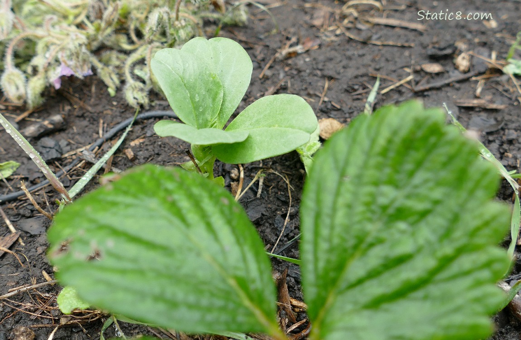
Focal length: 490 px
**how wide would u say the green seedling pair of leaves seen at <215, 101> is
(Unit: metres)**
0.061

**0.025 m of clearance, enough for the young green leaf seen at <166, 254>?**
no

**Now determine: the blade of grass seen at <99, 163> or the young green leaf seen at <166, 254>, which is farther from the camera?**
blade of grass

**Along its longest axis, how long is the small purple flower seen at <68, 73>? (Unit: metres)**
0.021

